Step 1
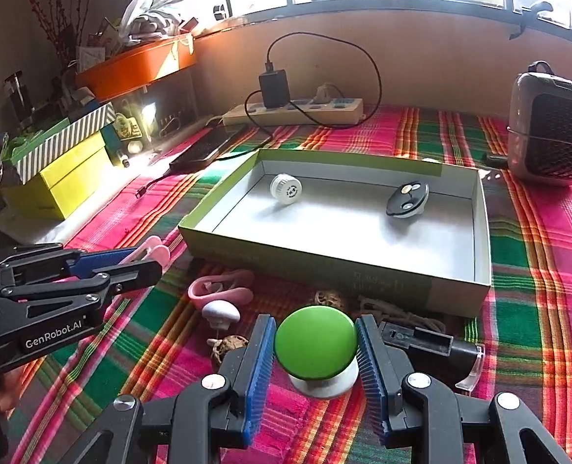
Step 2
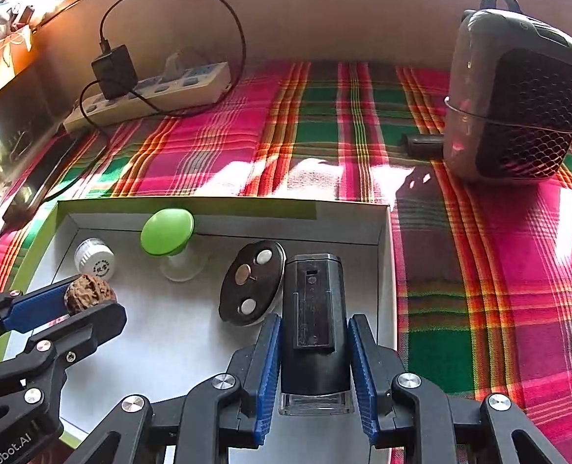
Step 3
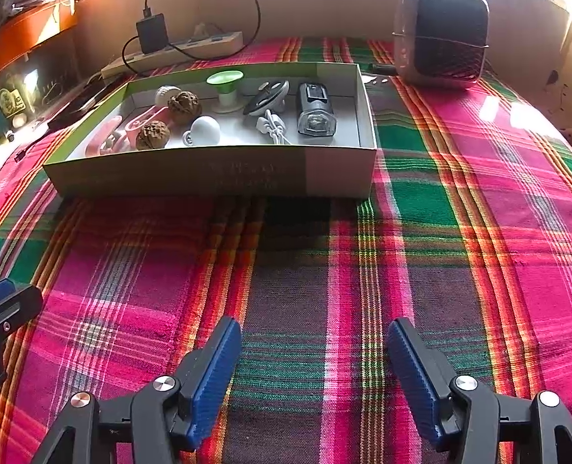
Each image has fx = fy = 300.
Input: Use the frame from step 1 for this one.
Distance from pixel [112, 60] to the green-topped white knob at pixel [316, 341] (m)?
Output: 0.605 m
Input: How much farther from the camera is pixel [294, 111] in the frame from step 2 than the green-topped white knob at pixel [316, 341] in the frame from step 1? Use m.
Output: 0.170 m
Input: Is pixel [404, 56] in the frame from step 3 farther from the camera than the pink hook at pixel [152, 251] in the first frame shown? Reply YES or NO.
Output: YES
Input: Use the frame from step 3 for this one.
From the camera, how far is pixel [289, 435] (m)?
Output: 0.094 m
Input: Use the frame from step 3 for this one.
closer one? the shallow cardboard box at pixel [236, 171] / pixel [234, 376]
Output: pixel [234, 376]
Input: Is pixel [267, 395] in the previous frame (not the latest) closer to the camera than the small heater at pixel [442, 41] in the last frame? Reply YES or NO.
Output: YES
